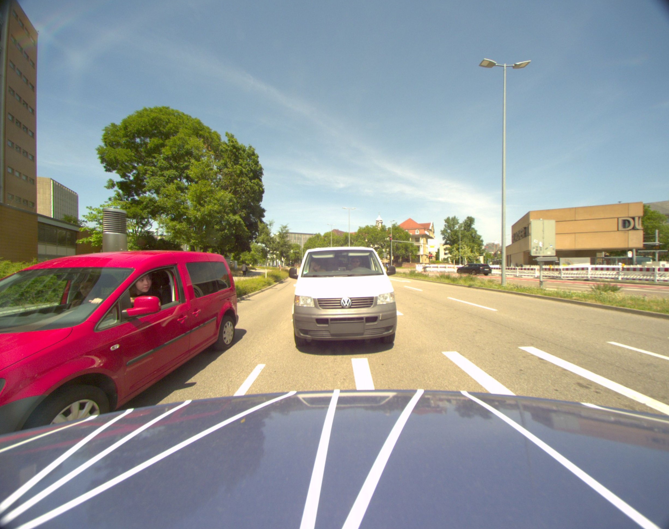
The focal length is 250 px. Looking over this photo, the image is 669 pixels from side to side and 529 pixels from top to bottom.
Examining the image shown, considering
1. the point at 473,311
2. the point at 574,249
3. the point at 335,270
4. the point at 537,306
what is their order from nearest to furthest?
1. the point at 335,270
2. the point at 473,311
3. the point at 537,306
4. the point at 574,249

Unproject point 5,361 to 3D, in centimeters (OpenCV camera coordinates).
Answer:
(-242, 71, 183)

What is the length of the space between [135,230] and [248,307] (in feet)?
40.0

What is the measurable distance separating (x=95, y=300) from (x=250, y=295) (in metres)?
10.5

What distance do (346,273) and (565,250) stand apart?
116 ft

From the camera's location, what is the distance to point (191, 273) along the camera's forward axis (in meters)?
3.90

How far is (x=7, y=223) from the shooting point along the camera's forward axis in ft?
49.9

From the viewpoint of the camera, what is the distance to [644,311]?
6.77m

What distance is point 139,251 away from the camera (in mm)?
33472

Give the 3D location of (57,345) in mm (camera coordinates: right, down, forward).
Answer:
(-2372, 697, 2136)

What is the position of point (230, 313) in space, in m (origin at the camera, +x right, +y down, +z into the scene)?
(-2.05, 0.95, 4.87)

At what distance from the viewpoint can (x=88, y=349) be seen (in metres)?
2.14

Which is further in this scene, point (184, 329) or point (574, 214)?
point (574, 214)

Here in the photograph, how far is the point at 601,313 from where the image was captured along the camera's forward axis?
7139 millimetres

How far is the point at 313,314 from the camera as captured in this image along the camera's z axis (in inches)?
156

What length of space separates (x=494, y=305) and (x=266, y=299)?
392 inches

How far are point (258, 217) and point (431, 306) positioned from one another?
2602 centimetres

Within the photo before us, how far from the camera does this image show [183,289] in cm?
352

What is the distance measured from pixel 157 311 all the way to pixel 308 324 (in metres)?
2.04

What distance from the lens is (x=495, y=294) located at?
38.2 ft

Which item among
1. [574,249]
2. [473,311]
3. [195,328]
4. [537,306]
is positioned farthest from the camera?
[574,249]

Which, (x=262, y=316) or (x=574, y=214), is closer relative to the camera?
(x=262, y=316)

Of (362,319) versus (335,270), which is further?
(335,270)
